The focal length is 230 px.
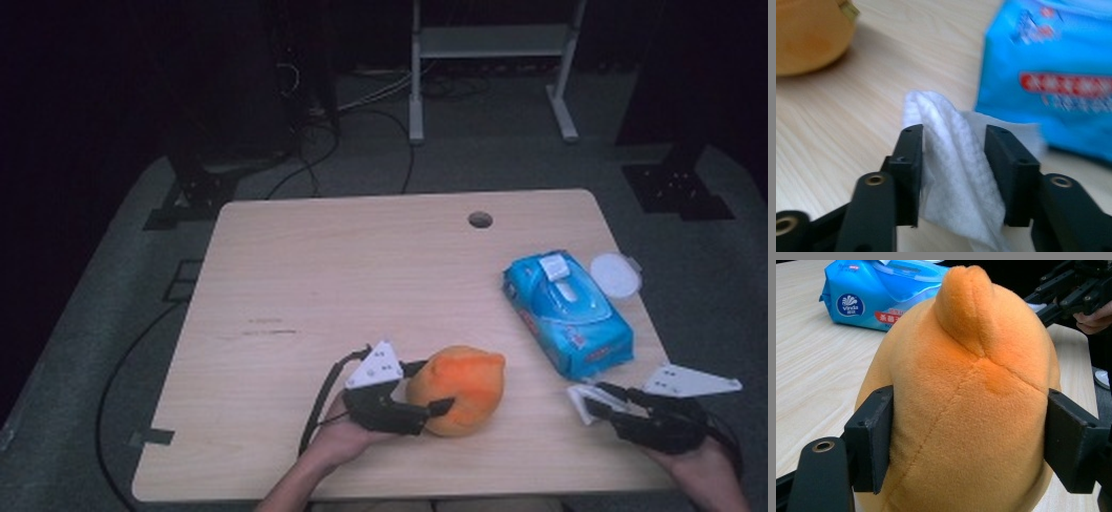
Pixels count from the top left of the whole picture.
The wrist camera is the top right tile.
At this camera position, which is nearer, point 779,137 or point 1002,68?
point 1002,68

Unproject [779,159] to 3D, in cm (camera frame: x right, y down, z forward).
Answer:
(-11.5, 2.4, 15.2)

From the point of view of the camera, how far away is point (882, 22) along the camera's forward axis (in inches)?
10.00

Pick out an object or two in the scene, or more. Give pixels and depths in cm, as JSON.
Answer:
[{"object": "white wipe", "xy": [947, 158], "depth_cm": 9.4}]

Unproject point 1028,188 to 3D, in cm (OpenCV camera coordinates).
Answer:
(2.6, 1.9, 7.3)

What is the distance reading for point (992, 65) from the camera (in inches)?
5.28

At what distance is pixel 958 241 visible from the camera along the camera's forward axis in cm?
12.0

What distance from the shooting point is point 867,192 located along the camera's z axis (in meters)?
0.060

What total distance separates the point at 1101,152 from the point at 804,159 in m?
0.186

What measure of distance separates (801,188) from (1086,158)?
18.4 centimetres

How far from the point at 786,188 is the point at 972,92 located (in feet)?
0.491

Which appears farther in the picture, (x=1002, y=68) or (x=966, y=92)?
(x=966, y=92)

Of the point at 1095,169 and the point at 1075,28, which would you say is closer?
the point at 1075,28

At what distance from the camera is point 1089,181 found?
5.61 inches

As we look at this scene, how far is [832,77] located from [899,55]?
0.066m

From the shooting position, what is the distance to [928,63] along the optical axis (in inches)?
8.31

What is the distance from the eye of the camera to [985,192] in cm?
8.7

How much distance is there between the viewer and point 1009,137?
0.295 ft
